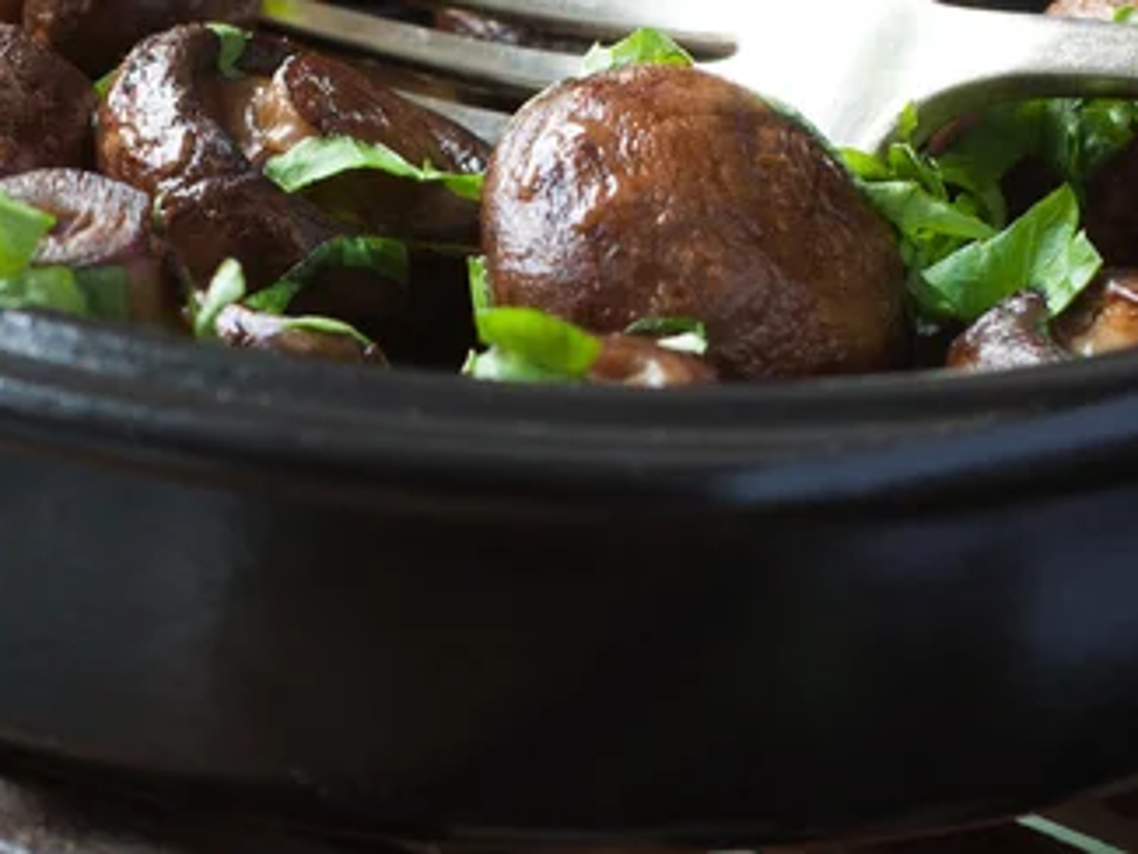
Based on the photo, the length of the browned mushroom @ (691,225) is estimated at 3.2 centimeters.
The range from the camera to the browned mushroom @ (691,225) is 35.7 centimeters.
